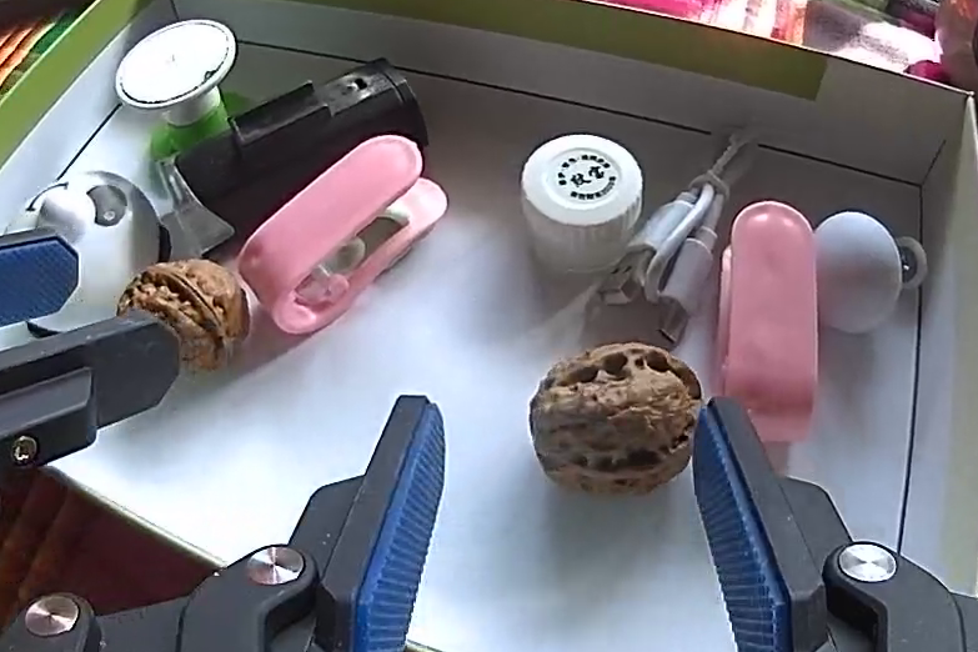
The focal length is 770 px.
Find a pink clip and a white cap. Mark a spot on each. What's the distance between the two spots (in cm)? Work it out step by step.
Pink clip: at (306, 269), depth ≈ 15.1 cm
White cap: at (583, 184), depth ≈ 16.8 cm
Gap in the image plane ≈ 6.0 cm
Depth gap = 16.8 − 15.1 = 1.7 cm
Straight-line distance = √(gap in the image plane² + depth gap²) = √(6.0² + 1.7²) = 6.2 cm
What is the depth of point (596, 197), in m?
0.166
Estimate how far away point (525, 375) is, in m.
0.160
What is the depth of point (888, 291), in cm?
15.0
